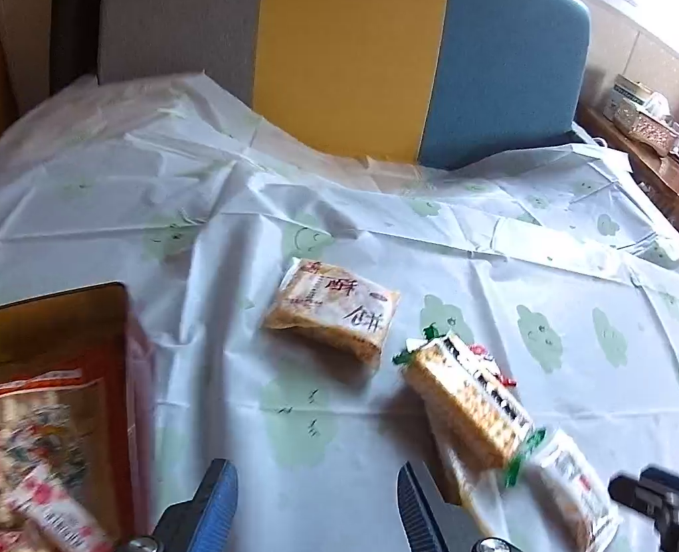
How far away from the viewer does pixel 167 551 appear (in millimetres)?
64

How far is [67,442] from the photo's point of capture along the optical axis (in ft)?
0.581

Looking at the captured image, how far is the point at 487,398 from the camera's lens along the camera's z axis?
0.752 ft

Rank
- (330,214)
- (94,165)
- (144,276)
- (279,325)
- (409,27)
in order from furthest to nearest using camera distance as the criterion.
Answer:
(409,27) > (94,165) > (330,214) > (144,276) > (279,325)

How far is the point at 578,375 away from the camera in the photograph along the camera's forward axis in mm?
292

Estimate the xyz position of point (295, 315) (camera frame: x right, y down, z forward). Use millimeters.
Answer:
(-27, 24, 253)

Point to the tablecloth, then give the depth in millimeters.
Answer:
[319,428], 222 millimeters

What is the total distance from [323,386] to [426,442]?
0.236ft

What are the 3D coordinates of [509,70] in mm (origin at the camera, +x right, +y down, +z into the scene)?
(374, -475, 775)

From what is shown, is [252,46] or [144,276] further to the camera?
[252,46]

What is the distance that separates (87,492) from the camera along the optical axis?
16.0 cm

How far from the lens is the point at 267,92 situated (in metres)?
0.803

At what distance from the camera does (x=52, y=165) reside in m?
0.392

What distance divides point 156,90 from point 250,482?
68.6 cm

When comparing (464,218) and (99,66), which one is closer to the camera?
(464,218)

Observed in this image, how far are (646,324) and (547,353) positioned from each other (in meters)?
0.184

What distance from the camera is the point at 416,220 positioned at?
0.389m

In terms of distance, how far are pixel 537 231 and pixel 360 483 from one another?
35.8 cm
